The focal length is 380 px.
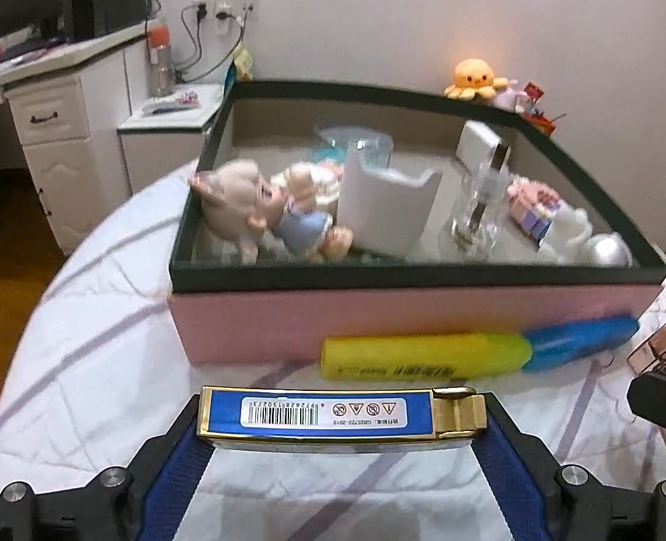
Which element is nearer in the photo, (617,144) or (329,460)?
(329,460)

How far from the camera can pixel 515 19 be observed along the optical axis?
3.380 feet

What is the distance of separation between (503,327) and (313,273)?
10.2cm

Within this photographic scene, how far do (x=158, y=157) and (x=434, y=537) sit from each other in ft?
4.04

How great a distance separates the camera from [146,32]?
1005mm

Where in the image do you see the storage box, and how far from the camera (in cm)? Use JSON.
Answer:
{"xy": [411, 311], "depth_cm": 15.7}

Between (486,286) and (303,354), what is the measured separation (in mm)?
87

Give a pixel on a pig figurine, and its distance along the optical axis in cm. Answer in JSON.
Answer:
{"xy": [269, 207], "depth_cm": 17.8}

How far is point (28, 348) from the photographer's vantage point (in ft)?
0.50

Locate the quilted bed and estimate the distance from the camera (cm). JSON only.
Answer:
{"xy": [349, 508], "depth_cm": 12.3}

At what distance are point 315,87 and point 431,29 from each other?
3.670 feet

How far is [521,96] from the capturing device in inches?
44.03

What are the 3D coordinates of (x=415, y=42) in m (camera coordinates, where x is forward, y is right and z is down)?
(1.151, 0.286, -0.814)

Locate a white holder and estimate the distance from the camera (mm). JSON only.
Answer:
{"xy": [386, 207], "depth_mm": 200}

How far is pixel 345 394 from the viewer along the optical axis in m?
0.10

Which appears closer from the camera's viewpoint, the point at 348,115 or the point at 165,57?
the point at 348,115

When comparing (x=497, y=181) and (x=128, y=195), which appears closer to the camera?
(x=497, y=181)

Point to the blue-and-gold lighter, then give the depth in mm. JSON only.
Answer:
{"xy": [337, 413], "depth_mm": 96}

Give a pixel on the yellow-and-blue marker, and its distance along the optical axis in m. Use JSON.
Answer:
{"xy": [472, 355], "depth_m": 0.164}

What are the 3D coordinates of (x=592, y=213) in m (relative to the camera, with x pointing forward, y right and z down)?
(0.247, 0.204, -0.049)

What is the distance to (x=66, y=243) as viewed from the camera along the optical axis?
1.14 m

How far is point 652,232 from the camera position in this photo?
1.56 metres

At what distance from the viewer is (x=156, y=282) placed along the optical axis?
0.638ft
